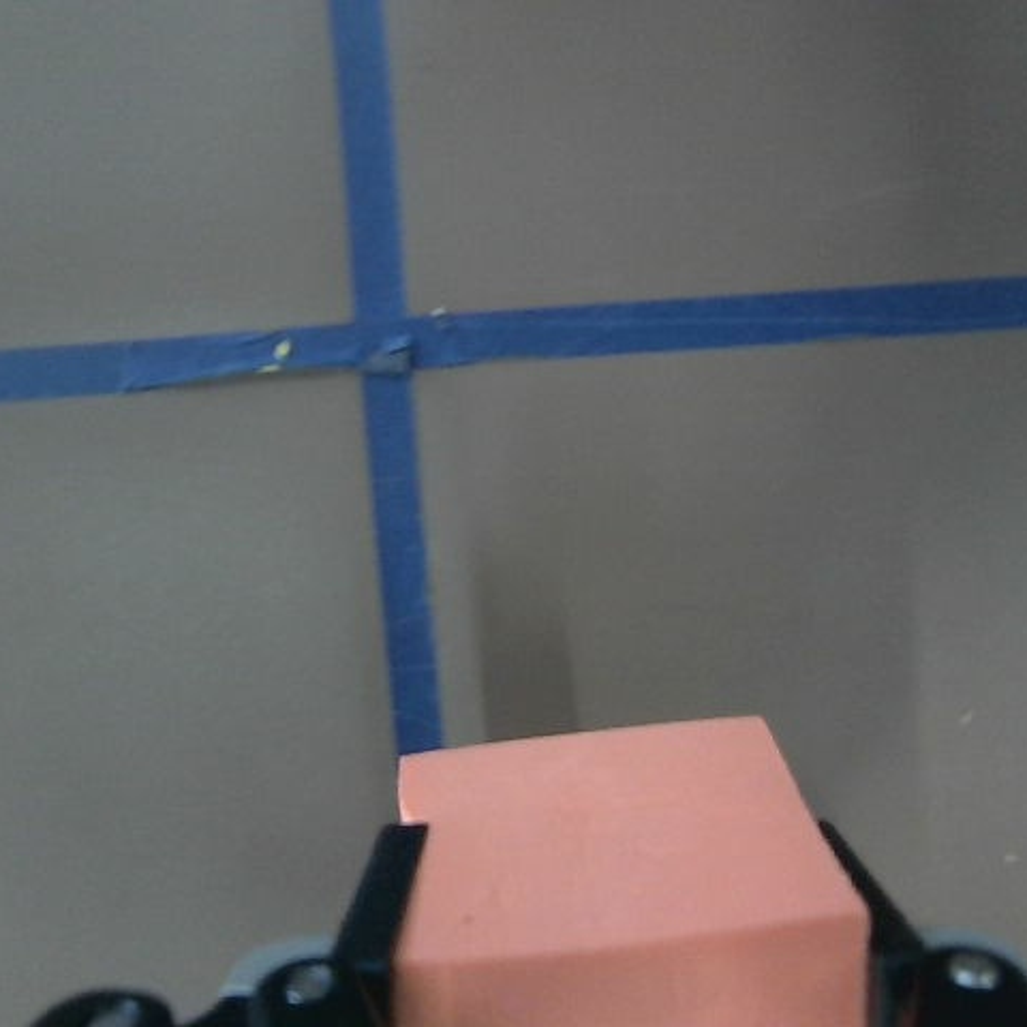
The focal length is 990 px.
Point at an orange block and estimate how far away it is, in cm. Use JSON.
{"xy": [627, 876], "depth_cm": 13.4}
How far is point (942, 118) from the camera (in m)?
0.191
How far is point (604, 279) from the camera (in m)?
0.194
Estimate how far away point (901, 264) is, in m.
0.195
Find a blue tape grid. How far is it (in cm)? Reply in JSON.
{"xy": [386, 343], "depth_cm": 19.4}
